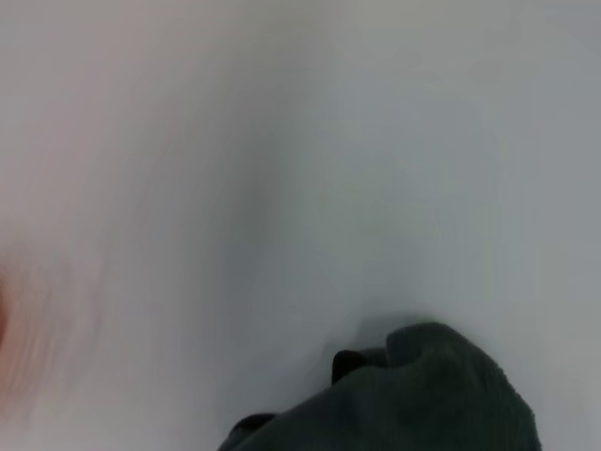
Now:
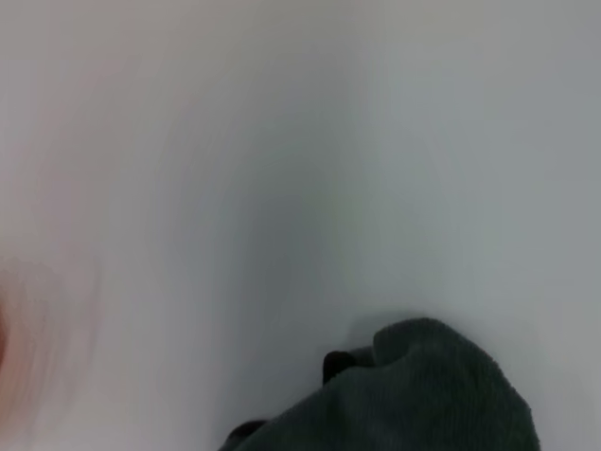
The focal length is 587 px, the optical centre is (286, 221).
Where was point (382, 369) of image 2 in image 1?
[396, 371]
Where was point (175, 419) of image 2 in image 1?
[181, 409]
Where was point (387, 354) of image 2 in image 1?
[400, 356]
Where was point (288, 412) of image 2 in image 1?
[299, 408]
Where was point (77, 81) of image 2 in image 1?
[97, 67]
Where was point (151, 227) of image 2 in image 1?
[166, 218]
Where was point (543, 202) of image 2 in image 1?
[551, 216]
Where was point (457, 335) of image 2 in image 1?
[466, 341]
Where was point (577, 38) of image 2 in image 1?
[591, 59]
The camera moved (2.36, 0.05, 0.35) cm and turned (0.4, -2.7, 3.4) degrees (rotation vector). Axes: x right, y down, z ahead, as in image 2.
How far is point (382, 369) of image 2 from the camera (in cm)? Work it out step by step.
Same point in image 1: (396, 371)
Lens distortion: small
Corrected for the turn = (396, 371) rotated by (-0.4, 2.7, -3.4) degrees = (434, 369)
Disparity in x = 434 - 382 = 52 px
Pixels from centre = 434 - 286 = 148 px
Depth = (focal length × move right - pixels from centre × move ahead) / disparity = (587 × 2.36 - 148 × 0.35) / 52 = (1385.32 - 51.8) / 52 = 1333.52 / 52 = 25.6 cm
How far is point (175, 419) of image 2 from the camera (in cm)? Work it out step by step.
Same point in image 1: (181, 409)
Lens distortion: small
Corrected for the turn = (181, 409) rotated by (-0.4, 2.7, -3.4) degrees = (220, 417)
Disparity in x = 220 - 175 = 45 px
Pixels from centre = 220 - 286 = -66 px
Depth = (focal length × move right - pixels from centre × move ahead) / disparity = (587 × 2.36 - (-66) × 0.35) / 45 = (1385.32 - (-23.1)) / 45 = 1408.42 / 45 = 31.3 cm
